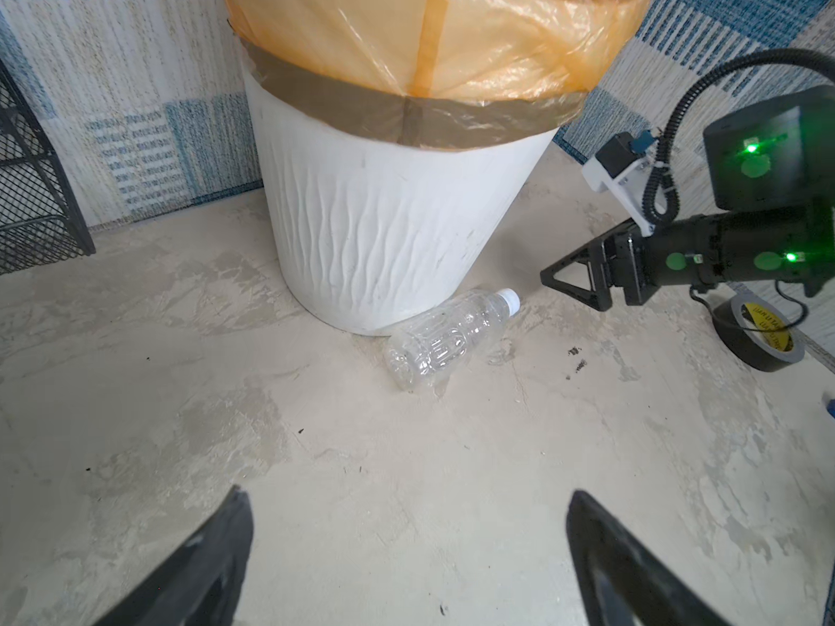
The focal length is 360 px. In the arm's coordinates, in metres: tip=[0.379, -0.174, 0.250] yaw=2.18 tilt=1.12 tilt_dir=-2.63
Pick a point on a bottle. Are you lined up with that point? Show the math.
Bottle: pixel (430, 344)
Where the gripper would land if lowered straight down: (346, 564)
Offset right in the picture ≈ 0.058 m
Offset up in the picture ≈ 0.153 m
Picture right, in the arm's axes = (cos(yaw), sin(yaw)) = (cos(2.18), sin(2.18)) = (-0.572, 0.820)
Picture up, in the arm's axes = (-sin(yaw), cos(yaw)) = (-0.820, -0.572)
Move = offset right · picture right + offset up · picture up = 0.058 · (-0.572, 0.820) + 0.153 · (-0.820, -0.572) = (-0.159, -0.040) m
Target = tip + move = (0.379, -0.174) + (-0.159, -0.040) = (0.220, -0.214) m
Length of the move = √((-0.159)² + (-0.040)²) = 0.164 m
Lined up (within 0.02 m)? 0.164 ≥ 0.02, so no
